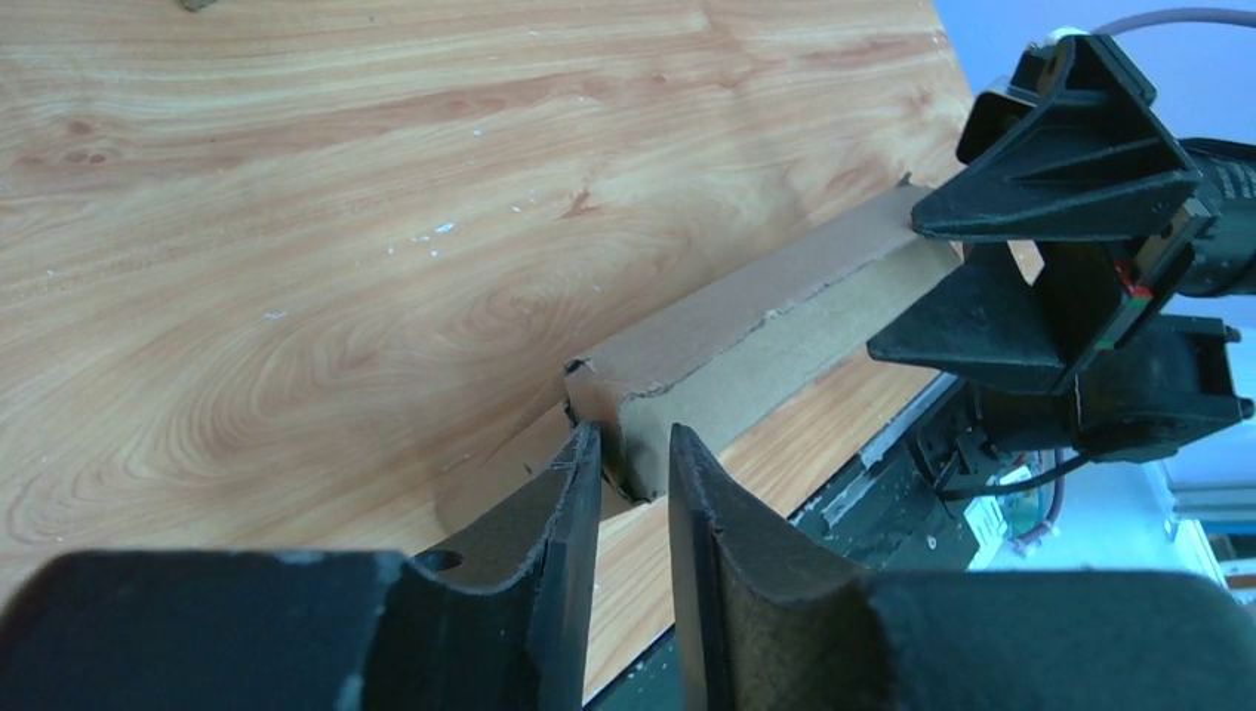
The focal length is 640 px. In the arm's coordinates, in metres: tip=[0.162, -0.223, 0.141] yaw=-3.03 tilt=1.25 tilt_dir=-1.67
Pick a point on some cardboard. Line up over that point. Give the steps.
Cardboard: at (713, 362)
Where the gripper would land: (633, 436)
Gap right in the image ≈ 0.022 m
Gap up in the image ≈ 0.022 m
Image right, in the arm's axes = (cos(yaw), sin(yaw)) = (cos(-3.03), sin(-3.03)) = (-0.994, -0.111)
Image up, in the arm's axes = (-sin(yaw), cos(yaw)) = (0.111, -0.994)
Move = gap right · image right + gap up · image up = 0.022 · (-0.994, -0.111) + 0.022 · (0.111, -0.994) = (-0.019, -0.024) m
New position = tip + move = (0.162, -0.223) + (-0.019, -0.024) = (0.143, -0.247) m
Distance to move = √((-0.019)² + (-0.024)²) = 0.031 m
Lined up before moving (within 0.02 m)? 0.031 ≥ 0.02, so no
